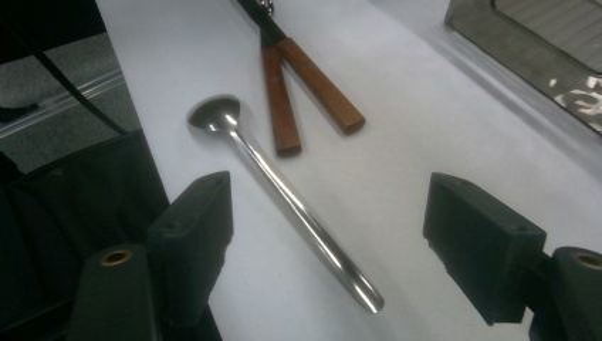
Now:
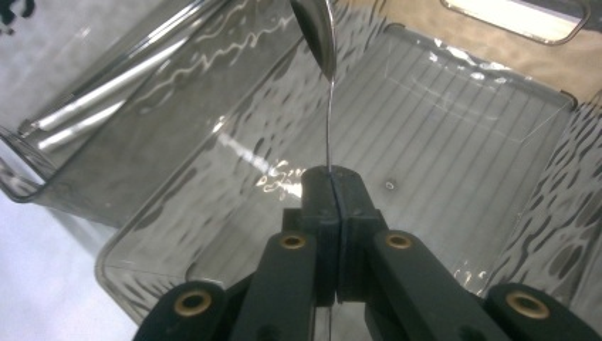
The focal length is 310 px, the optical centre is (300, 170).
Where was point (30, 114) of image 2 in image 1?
out of view
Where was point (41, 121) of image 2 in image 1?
out of view
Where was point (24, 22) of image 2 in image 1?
out of view
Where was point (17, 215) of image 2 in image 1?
out of view
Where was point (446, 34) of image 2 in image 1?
out of view
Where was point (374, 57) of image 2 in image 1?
out of view
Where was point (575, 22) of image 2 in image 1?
out of view
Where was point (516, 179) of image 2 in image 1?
out of view
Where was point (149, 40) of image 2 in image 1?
out of view
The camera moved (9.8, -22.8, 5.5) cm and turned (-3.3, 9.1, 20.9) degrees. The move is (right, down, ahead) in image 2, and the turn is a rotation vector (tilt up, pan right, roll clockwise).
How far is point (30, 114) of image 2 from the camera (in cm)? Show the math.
Match in image 1: out of view, so can't triangulate
Depth by eye ≈ 25.4 cm
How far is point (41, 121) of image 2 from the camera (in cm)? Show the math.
Match in image 1: out of view, so can't triangulate
Depth by eye ≈ 24.8 cm
